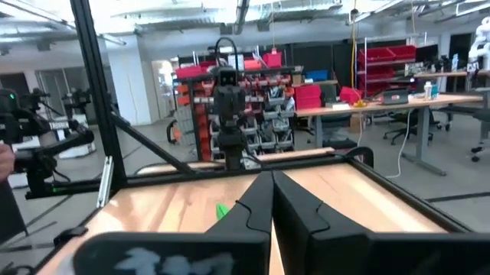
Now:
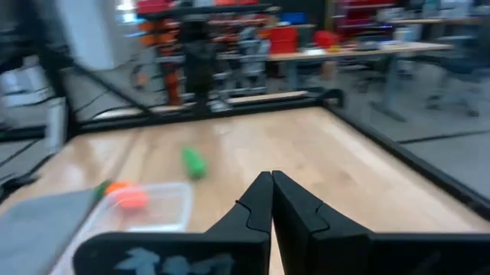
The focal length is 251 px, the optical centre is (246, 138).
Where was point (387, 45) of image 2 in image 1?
[412, 98]
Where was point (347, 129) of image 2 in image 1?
[377, 187]
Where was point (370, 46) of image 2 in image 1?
[395, 101]
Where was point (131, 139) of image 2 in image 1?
[168, 194]
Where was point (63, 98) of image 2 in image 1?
[110, 156]
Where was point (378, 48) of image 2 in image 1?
[403, 102]
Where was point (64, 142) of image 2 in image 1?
[109, 196]
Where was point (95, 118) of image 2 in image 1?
[137, 173]
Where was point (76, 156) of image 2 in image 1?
[119, 210]
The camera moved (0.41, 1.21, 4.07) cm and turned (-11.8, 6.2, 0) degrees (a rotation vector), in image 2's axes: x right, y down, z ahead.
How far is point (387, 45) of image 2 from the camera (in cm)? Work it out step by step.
Match in image 1: (412, 98)
Lens distortion: small
Corrected for the turn = (412, 98) rotated by (11.8, -6.2, 0) degrees = (383, 47)
Shift in x = 383 − 387 = -4 px, too small to triangulate
Depth ≈ 219.2 cm
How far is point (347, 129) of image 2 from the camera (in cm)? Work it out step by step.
Match in image 1: (377, 187)
Lens distortion: small
Corrected for the turn = (377, 187) rotated by (11.8, -6.2, 0) degrees = (342, 134)
Shift in x = 342 − 347 = -5 px, too small to triangulate
Depth ≈ 58.0 cm
